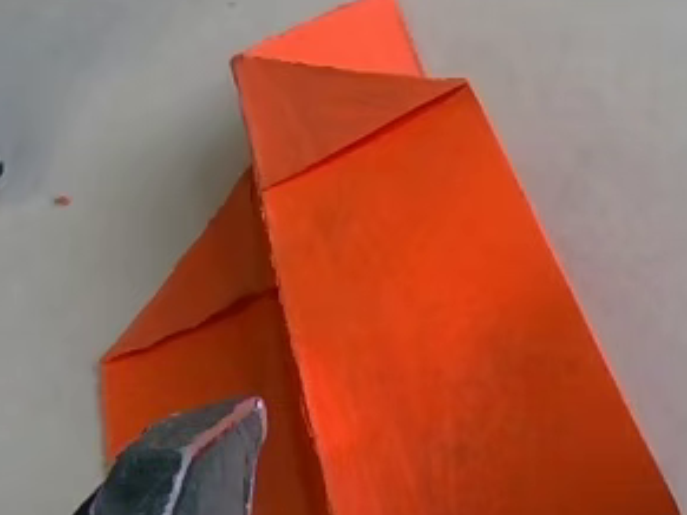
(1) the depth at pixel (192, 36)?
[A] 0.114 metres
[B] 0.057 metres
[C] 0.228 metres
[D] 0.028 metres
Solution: [C] 0.228 metres
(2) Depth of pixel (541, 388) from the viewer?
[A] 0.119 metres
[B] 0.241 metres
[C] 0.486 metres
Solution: [A] 0.119 metres
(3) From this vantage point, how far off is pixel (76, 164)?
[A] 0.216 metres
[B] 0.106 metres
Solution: [A] 0.216 metres
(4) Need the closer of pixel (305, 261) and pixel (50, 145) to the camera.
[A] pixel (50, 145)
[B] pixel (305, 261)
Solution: [B] pixel (305, 261)
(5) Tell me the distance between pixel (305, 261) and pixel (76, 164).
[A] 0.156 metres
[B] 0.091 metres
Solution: [B] 0.091 metres
